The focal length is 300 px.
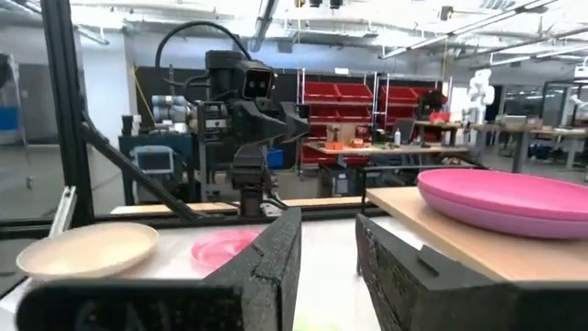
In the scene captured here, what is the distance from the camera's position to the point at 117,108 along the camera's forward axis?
4236 mm

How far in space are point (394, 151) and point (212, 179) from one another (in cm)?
183.2

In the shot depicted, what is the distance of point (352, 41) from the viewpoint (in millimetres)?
4746

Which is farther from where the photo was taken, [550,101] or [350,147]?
[550,101]

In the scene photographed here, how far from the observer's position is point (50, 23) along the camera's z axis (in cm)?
53.5

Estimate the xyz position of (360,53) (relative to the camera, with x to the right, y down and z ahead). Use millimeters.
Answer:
(1093, -1898, 4981)

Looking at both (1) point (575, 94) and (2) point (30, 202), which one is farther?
(1) point (575, 94)

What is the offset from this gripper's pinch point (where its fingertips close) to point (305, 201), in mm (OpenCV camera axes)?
(17, 77, 709)

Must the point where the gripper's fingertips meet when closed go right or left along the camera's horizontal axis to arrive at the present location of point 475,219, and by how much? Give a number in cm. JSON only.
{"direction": "right", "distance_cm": 17.0}

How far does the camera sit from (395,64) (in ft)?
16.612

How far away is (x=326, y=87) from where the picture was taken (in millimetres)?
3802

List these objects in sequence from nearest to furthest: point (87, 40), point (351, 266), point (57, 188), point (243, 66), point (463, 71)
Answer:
1. point (243, 66)
2. point (351, 266)
3. point (57, 188)
4. point (87, 40)
5. point (463, 71)

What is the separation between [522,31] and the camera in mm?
4534

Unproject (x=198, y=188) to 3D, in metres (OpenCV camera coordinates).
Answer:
(-0.942, 0.206, 2.899)

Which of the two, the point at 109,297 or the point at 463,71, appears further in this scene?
the point at 463,71

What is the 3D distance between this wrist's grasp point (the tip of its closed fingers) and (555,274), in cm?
21.4

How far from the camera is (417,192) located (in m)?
0.443

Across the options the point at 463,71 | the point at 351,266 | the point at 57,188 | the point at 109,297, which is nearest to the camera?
the point at 109,297

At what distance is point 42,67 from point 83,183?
4.224 meters

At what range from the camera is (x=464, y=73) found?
5137 mm

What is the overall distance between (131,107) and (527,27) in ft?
19.968

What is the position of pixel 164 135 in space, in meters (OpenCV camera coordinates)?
(-1.050, -0.251, 2.384)

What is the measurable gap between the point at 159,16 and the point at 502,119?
4506 mm

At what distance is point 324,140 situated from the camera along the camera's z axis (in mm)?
3666

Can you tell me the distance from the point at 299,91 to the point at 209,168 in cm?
159.1

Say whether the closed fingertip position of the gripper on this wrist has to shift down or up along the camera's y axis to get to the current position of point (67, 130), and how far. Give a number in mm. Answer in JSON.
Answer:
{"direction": "up", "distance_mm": 90}

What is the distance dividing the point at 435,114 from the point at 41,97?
487.6 centimetres
